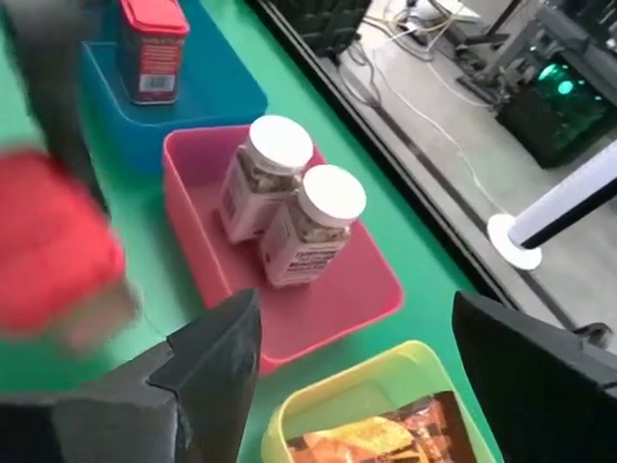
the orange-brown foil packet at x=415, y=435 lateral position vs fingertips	right: 5.2 centimetres
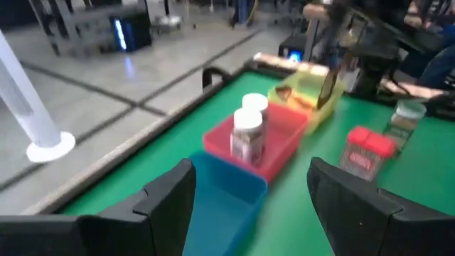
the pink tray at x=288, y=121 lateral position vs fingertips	right: 12.1 centimetres
